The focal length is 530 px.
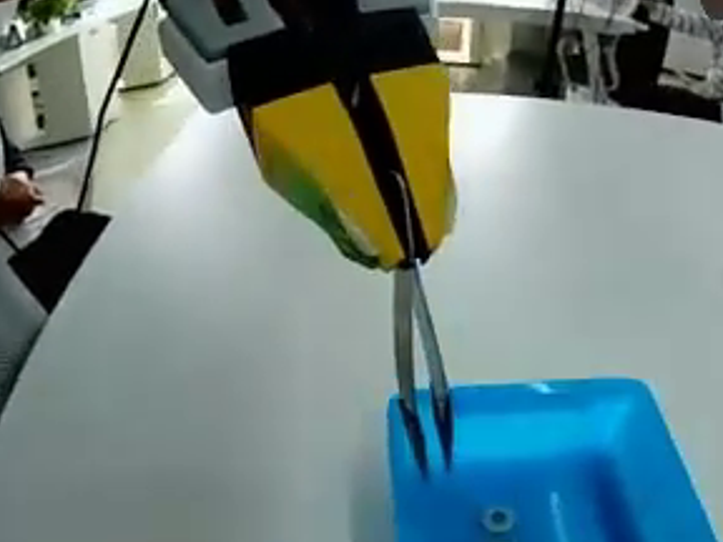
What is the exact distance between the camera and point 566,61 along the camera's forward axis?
2173 millimetres

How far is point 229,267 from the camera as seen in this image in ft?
1.33

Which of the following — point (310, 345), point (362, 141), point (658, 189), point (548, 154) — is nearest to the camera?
point (362, 141)

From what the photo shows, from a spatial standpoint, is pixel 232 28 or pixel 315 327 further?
pixel 315 327

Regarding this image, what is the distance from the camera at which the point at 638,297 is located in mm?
352

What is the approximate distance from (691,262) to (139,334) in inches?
17.33

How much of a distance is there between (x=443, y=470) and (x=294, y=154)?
0.18 meters

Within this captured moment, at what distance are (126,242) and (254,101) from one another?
0.39 m

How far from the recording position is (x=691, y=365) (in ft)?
0.96

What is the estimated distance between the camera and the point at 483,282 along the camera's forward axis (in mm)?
372

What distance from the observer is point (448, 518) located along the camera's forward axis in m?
0.22

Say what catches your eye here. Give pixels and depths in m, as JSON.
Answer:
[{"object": "blue plastic container", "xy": [606, 485], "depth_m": 0.224}]

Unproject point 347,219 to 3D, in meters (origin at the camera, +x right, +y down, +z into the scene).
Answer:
(-0.003, -0.011, 0.117)

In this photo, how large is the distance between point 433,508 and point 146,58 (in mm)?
4241

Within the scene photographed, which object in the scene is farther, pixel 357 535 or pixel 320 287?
pixel 320 287

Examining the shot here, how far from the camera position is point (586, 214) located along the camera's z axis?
0.45 meters

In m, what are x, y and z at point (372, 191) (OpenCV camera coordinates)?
(0.002, -0.018, 0.119)

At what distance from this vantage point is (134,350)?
338 millimetres
